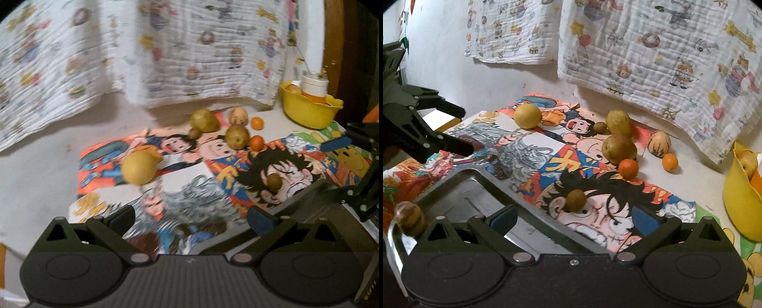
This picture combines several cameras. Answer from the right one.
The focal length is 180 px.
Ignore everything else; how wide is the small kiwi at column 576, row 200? Roughly 0.03 meters.
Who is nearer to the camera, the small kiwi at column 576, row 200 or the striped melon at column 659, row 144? The small kiwi.
